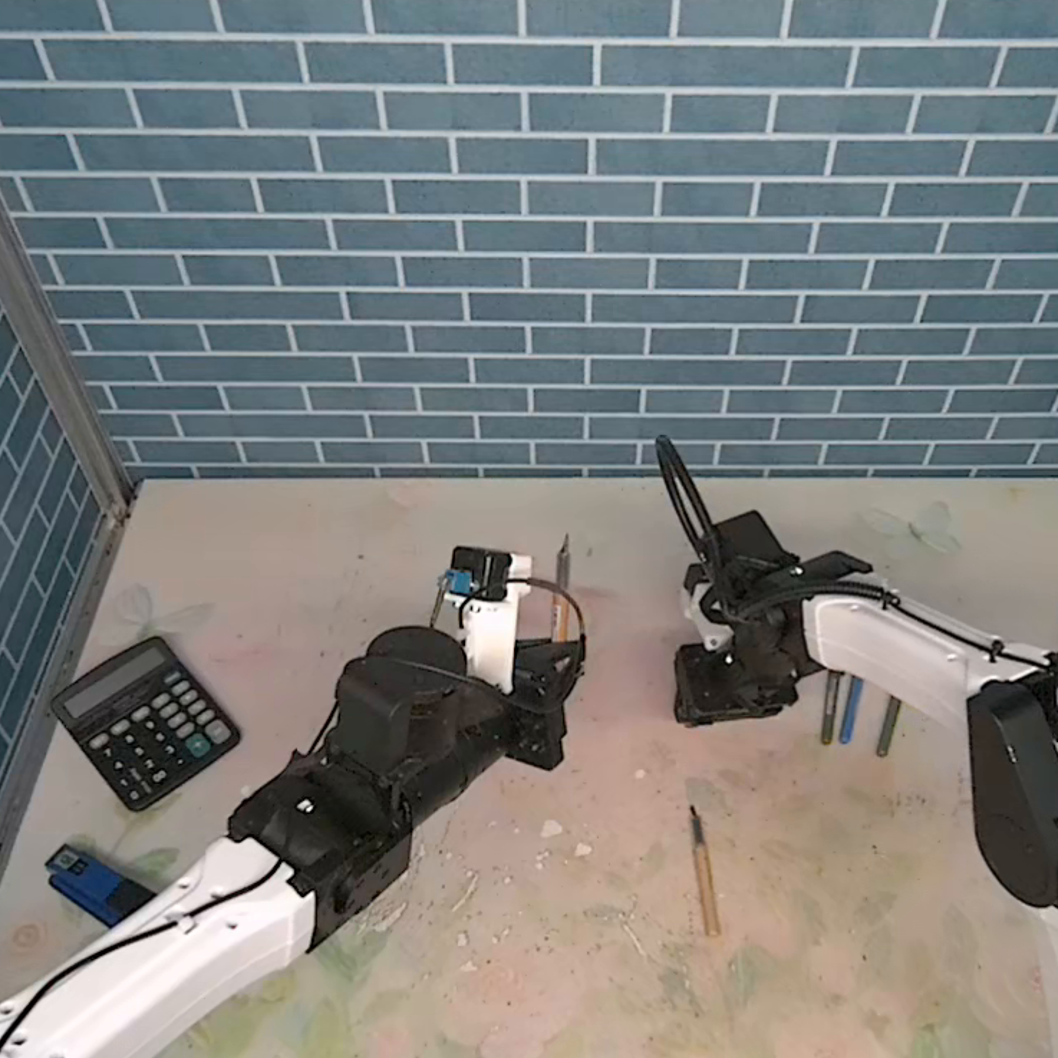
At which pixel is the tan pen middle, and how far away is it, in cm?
(699, 844), 95.0 cm
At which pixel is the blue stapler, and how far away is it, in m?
(75, 874), 0.900 m
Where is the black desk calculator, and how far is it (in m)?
(141, 718), 1.007 m
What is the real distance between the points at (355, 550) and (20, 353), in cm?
39.1
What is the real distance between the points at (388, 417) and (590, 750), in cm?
45.1
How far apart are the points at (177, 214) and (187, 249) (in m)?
0.038
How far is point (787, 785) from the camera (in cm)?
99.4
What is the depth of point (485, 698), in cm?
67.7
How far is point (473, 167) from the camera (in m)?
0.966
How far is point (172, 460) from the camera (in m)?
1.249
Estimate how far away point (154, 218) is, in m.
1.005
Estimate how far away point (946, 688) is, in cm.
62.6
